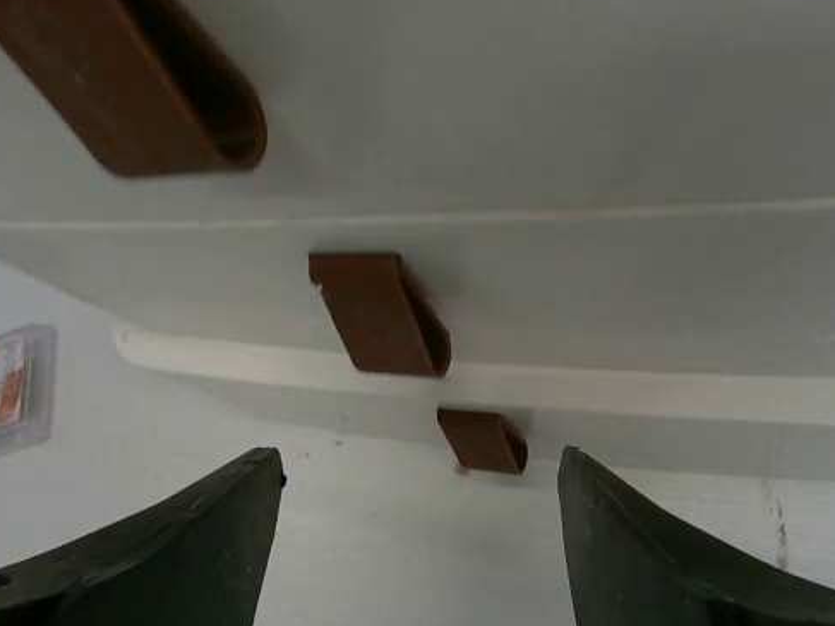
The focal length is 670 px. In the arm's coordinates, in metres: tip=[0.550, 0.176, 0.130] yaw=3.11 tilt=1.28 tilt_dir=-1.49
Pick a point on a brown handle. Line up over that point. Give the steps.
Brown handle: at (155, 100)
Spot straight below the gripper: (530, 537)
Error right in the picture ≈ 0.004 m
Error up in the picture ≈ 0.021 m
Picture right, in the arm's axes = (cos(yaw), sin(yaw)) = (cos(3.11), sin(3.11)) = (-1.000, 0.032)
Picture up, in the arm's axes = (-sin(yaw), cos(yaw)) = (-0.032, -1.000)
Move = error right × picture right + error up × picture up = 0.004 × (-1.000, 0.032) + 0.021 × (-0.032, -1.000) = (-0.005, -0.021) m
New position = tip + move = (0.550, 0.176) + (-0.005, -0.021) = (0.545, 0.155) m
Distance to move = √((-0.005)² + (-0.021)²) = 0.022 m
Lined up already (within 0.02 m)? 0.022 ≥ 0.02, so no
